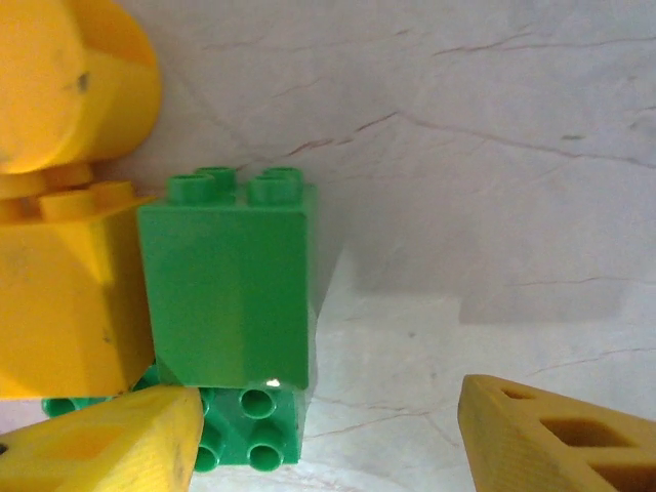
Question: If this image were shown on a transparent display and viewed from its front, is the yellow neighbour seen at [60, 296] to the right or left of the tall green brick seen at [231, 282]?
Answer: Left.

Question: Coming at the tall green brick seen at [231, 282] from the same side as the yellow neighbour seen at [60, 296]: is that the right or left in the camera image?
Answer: Left.

